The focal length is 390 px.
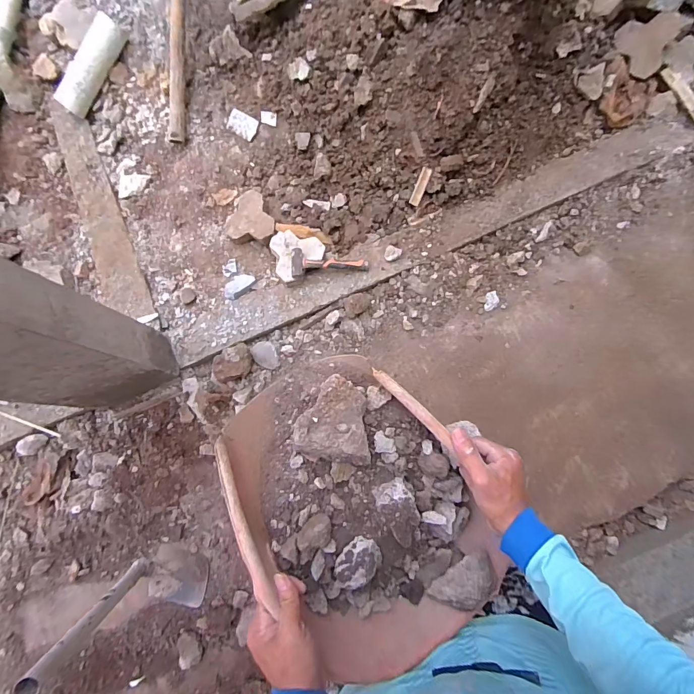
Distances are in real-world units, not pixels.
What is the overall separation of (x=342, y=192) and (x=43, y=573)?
1.776 m

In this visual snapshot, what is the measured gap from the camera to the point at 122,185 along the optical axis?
5.453 feet

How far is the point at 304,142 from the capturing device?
148.0 centimetres

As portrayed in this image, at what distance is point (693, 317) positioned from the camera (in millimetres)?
1403

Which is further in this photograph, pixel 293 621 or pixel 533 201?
pixel 533 201

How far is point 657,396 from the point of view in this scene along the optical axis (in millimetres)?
1372

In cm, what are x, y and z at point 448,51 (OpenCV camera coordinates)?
(32.9, -95.8, 127.8)

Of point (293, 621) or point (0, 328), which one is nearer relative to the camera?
point (293, 621)

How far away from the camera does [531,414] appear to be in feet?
4.476

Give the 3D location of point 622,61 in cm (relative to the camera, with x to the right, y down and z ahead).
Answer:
(100.5, -104.2, 144.2)

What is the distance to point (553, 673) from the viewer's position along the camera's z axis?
0.464 meters

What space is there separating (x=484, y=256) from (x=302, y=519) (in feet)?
4.077

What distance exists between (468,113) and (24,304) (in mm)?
1430

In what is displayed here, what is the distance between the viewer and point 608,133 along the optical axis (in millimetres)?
1522

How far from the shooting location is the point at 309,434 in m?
0.500

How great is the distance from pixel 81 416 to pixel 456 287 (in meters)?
1.505

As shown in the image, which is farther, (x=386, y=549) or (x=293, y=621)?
(x=386, y=549)

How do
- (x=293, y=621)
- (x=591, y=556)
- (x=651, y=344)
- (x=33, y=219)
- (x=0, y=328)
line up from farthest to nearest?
(x=33, y=219)
(x=651, y=344)
(x=591, y=556)
(x=0, y=328)
(x=293, y=621)

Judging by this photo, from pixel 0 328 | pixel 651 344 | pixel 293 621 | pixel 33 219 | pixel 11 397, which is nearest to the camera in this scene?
pixel 293 621

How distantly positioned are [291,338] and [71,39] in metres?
1.692

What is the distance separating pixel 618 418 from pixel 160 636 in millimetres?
1732

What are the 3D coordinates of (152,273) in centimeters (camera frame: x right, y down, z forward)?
(-78.3, -29.6, 158.9)

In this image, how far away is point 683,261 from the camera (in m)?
1.441
